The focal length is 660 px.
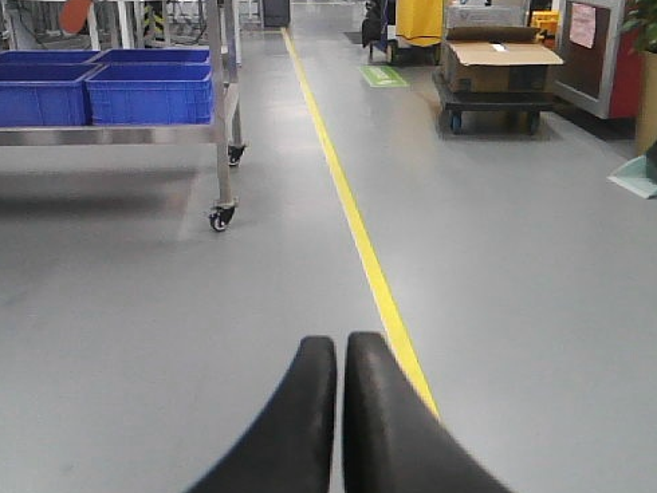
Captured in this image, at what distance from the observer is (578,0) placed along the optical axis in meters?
3.67

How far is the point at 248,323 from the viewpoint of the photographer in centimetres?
190.0

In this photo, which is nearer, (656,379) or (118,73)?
(656,379)

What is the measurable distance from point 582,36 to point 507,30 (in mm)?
421

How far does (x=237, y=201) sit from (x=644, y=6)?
2062mm

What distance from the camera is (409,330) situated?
73.60 inches

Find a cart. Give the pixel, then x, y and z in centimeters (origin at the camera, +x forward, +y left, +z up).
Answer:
[491, 102], at (350.7, -87.6, 77.4)

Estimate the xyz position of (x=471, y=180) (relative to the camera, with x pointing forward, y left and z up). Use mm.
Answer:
(2960, -645, 299)

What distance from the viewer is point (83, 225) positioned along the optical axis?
2.51 metres

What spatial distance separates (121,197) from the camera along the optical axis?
2.76 meters

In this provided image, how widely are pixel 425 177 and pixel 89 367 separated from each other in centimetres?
176.2

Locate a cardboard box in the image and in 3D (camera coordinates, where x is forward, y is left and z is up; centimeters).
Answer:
[500,56], at (352.6, -93.3, 102.6)

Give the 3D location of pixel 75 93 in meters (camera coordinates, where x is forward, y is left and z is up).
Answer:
(2.279, 0.863, 0.527)

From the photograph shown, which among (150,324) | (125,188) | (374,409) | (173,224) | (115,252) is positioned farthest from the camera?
(125,188)

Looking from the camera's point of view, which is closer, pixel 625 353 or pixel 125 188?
pixel 625 353

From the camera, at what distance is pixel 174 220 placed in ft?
8.40

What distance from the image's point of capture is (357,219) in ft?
8.39

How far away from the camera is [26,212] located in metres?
2.63

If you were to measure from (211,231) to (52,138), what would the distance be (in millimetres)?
620
